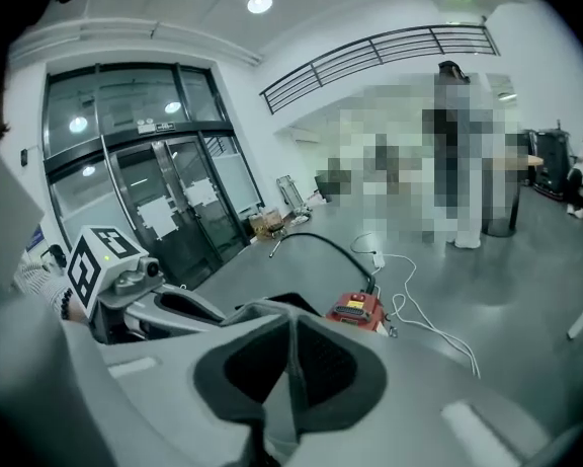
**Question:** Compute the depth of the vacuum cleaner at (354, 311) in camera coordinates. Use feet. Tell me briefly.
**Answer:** I'd say 1.6 ft.

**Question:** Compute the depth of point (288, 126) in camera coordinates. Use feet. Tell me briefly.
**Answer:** I'd say 12.2 ft.

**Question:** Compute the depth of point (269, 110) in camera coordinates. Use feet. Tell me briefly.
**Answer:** I'd say 12.3 ft.

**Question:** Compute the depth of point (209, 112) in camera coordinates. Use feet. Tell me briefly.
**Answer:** I'd say 8.8 ft.

